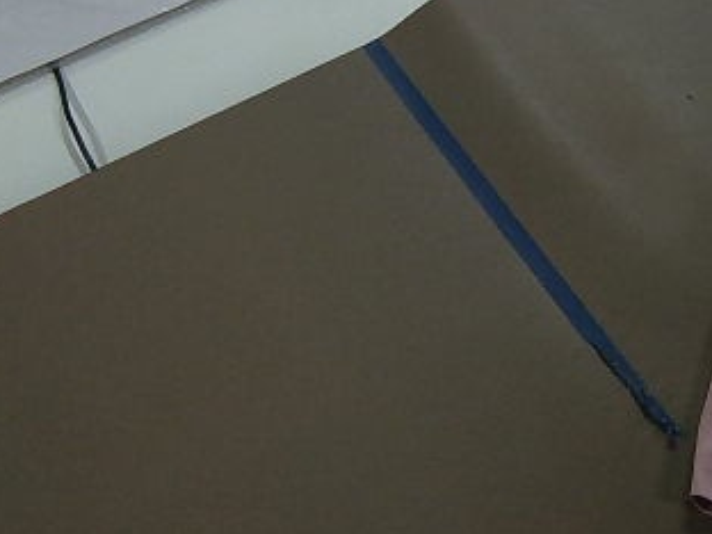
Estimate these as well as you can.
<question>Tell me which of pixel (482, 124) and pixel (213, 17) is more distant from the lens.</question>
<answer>pixel (213, 17)</answer>
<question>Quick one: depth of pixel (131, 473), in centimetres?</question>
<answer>45.1</answer>
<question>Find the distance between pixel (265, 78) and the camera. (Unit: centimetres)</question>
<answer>67.3</answer>
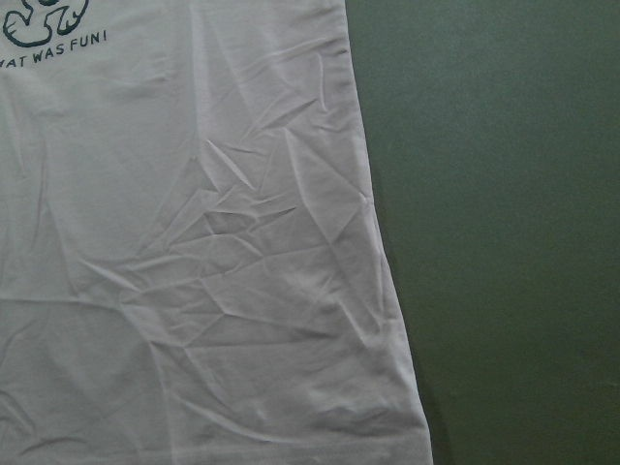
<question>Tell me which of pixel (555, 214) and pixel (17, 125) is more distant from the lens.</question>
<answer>pixel (17, 125)</answer>
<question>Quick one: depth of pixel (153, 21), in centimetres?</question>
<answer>34.5</answer>
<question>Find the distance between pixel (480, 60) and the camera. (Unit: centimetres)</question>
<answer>27.5</answer>
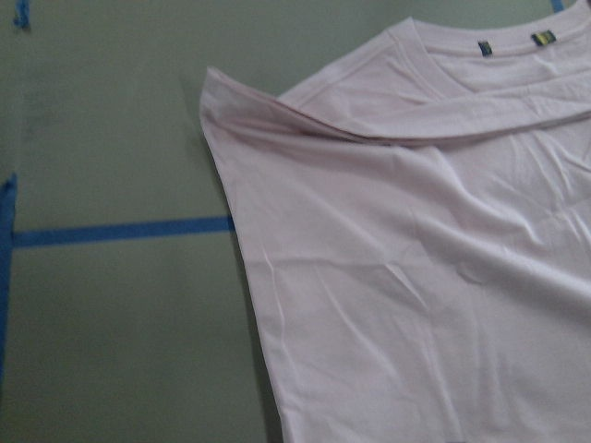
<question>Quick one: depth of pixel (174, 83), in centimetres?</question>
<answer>28.0</answer>
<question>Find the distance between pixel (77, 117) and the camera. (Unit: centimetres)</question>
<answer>26.6</answer>
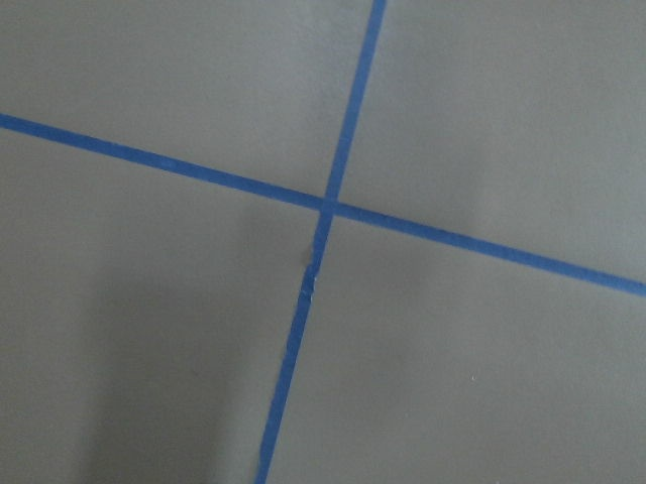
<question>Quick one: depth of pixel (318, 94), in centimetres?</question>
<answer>35.7</answer>
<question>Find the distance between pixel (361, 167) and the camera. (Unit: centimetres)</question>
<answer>35.8</answer>
